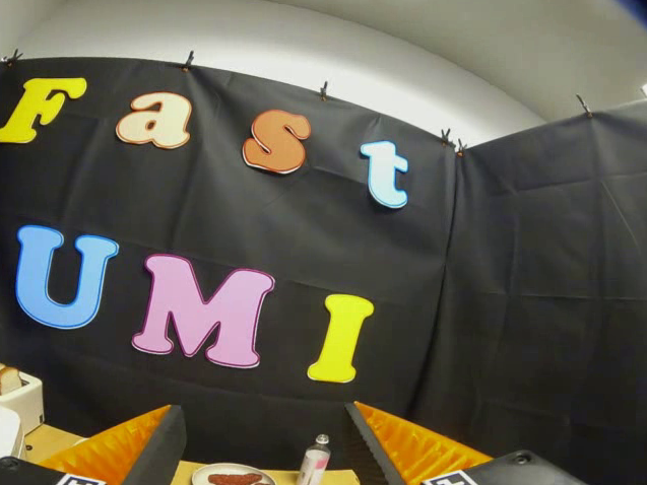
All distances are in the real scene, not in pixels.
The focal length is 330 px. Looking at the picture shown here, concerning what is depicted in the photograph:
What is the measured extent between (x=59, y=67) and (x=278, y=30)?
1050 mm

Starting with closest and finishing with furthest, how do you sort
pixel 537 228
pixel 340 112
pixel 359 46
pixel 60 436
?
pixel 60 436 → pixel 537 228 → pixel 340 112 → pixel 359 46

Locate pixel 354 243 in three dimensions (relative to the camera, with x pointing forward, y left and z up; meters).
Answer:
(1.007, -0.099, -0.001)

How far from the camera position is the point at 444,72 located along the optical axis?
1.689m

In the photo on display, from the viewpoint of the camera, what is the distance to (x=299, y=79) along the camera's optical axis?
122.5 centimetres

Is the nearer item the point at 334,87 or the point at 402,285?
the point at 402,285

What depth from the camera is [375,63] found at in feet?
4.892

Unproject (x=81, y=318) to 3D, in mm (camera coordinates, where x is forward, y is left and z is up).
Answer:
(689, 656, -233)

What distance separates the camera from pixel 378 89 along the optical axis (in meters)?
1.408

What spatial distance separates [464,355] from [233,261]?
81.2 centimetres

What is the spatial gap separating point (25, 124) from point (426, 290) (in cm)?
151.8

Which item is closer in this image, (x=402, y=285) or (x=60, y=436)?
(x=60, y=436)

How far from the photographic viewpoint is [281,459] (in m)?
0.795

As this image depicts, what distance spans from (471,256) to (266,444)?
97.4 centimetres

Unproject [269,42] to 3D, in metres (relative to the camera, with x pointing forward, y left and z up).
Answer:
(1.243, 0.196, 1.078)

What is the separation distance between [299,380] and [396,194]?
29.46 inches

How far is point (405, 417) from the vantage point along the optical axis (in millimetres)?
977

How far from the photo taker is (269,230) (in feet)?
3.011

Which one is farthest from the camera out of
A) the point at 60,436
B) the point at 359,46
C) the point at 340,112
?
the point at 359,46

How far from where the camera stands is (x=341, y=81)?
1330 mm

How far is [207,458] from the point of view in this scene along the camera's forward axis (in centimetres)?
72.1

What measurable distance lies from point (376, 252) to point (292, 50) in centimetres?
113.0

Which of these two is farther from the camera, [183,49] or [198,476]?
[183,49]
